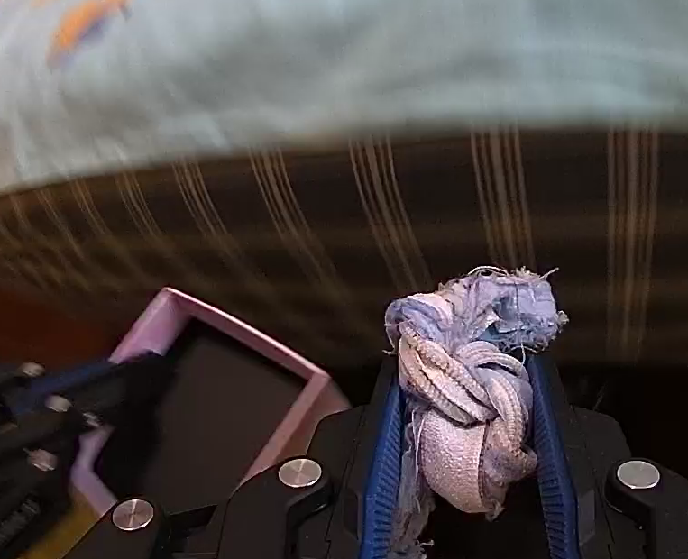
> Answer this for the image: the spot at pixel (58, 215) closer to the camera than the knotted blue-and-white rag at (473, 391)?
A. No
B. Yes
A
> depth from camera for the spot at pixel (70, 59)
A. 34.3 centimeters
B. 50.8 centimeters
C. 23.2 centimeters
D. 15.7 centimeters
C
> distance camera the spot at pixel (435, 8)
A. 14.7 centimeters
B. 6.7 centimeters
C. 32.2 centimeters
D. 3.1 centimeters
A
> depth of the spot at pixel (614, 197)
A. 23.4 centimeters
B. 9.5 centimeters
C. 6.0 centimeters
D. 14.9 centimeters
D
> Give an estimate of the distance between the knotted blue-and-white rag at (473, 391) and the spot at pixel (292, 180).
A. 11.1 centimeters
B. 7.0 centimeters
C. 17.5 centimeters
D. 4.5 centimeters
A
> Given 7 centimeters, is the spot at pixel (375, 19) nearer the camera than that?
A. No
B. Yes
A
